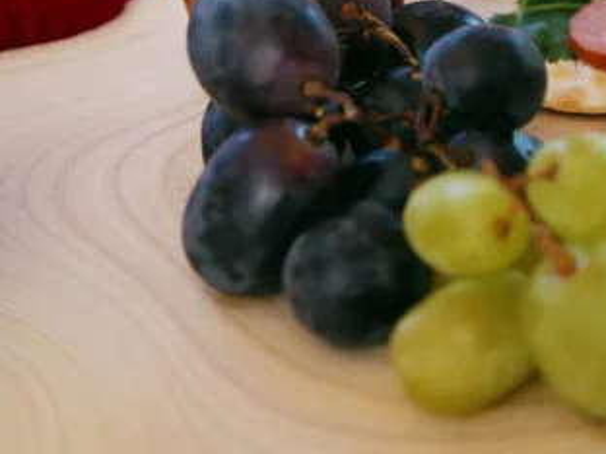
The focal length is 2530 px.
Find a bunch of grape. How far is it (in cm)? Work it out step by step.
Pixel: (338, 136)
Edges: (261, 291), (408, 4)
Span in the image = sqrt((408 - 261)^2 + (291 - 4)^2) = 322 px
Real span ≈ 5.6 cm
Distance = focal length * real span / span in the image = 2530 * 5.6 / 322 = 44.0 cm
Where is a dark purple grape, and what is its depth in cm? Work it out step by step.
Pixel: (257, 204)
Edges: (206, 282), (307, 127)
Span in the image = sqrt((307 - 206)^2 + (282 - 127)^2) = 185 px
Real span ≈ 3.1 cm
Distance = focal length * real span / span in the image = 2530 * 3.1 / 185 = 42.4 cm
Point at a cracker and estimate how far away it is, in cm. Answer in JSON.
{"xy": [589, 84], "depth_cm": 51.7}
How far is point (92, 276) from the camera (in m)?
0.460
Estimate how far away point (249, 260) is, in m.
0.435
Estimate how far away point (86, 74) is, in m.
0.535
